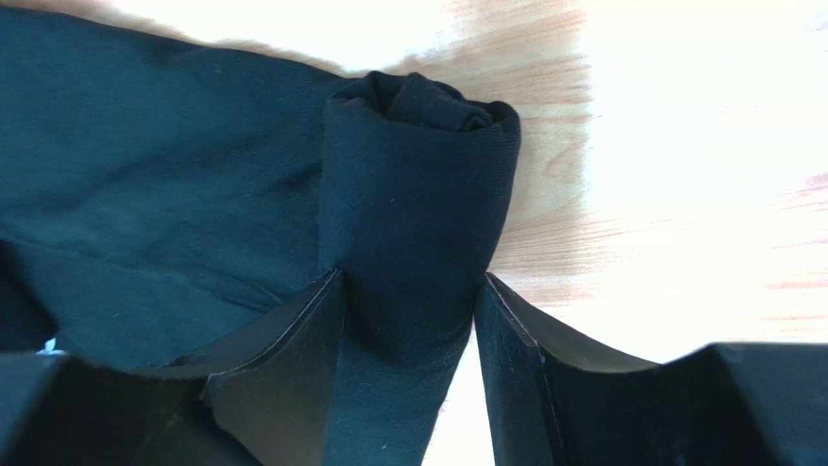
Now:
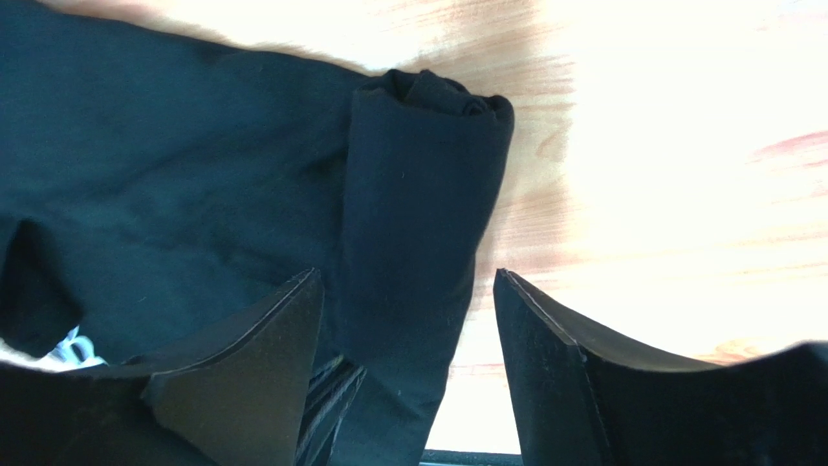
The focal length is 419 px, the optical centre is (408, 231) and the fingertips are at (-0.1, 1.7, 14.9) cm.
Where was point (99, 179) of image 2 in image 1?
[53, 191]
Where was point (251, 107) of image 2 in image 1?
[212, 114]
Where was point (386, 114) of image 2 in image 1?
[367, 130]
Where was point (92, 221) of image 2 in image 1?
[49, 235]
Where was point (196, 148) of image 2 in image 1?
[154, 159]
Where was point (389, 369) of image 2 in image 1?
[373, 418]
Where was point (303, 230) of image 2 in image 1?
[278, 252]
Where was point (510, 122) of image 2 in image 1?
[516, 135]
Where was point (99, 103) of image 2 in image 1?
[44, 108]
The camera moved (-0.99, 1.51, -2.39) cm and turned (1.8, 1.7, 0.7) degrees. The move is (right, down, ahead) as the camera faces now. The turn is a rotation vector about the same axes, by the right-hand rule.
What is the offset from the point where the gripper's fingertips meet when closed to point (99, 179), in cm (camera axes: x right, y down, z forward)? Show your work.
Same point in image 1: (53, 191)
Lens distortion: small
With the camera's turn undone = (53, 191) rotated by (-1.8, -1.7, -0.7) degrees = (32, 208)
Disparity in x = 32 − 99 = -67 px
Pixels from centre = 32 − 408 = -376 px
Depth = (focal length × move right − pixels from centre × move ahead) ÷ disparity = (419 × (-0.99) − (-376) × (-2.39)) ÷ (-67) = (-414.81 − 898.64) ÷ (-67) = -1313.45 ÷ (-67) = 19.6 cm
Right of the camera ≈ -14.7 cm
Down from the camera ≈ -2.5 cm
Offset = (right, down, depth) − fingertips = (-14.7, -2.5, 19.6) − (-0.1, 1.7, 14.9) = (-14.6, -4.2, 4.7) cm
If I closed now, would that point be between the fingertips? no
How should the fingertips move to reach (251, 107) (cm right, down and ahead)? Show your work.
Same point in image 1: (212, 114)
Lens distortion: small
With the camera's turn undone = (212, 114) rotated by (-1.8, -1.7, -0.7) degrees = (197, 129)
Disparity in x = 197 − 251 = -54 px
Pixels from centre = 197 − 408 = -211 px
Depth = (focal length × move right − pixels from centre × move ahead) ÷ disparity = (419 × (-0.99) − (-211) × (-2.39)) ÷ (-54) = (-414.81 − 504.29) ÷ (-54) = -919.1 ÷ (-54) = 17.0 cm
Right of the camera = (x − centre x) × depth ÷ focal length = (251 − 408) × 17.0 ÷ 419 = -6.4 cm
Down from the camera = (y − centre y) × depth ÷ focal length = (107 − 231) × 17.0 ÷ 419 = -5.0 cm
Offset = (right, down, depth) − fingertips = (-6.4, -5.0, 17.0) − (-0.1, 1.7, 14.9) = (-6.3, -6.7, 2.1) cm
If I closed now, would that point be between the fingertips? no
